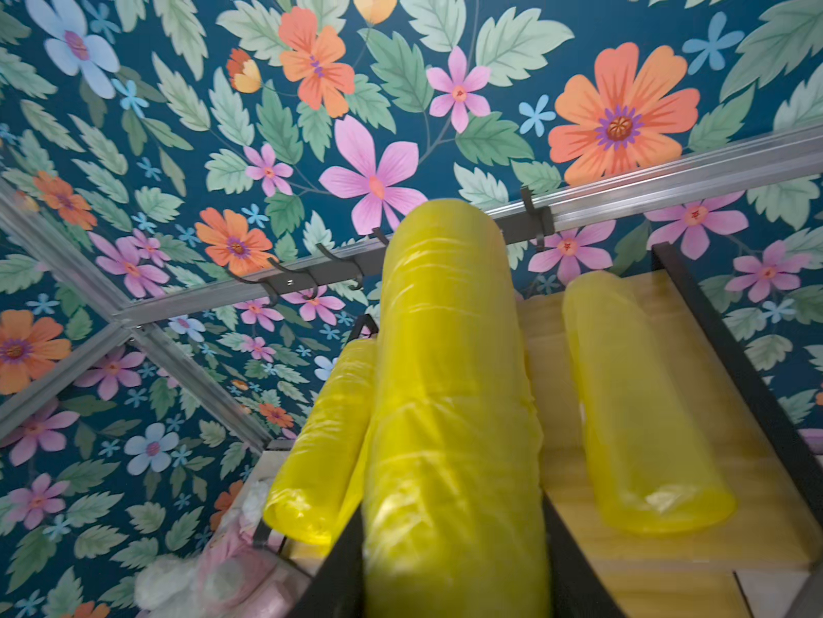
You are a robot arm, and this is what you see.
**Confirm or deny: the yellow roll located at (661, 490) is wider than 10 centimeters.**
nope

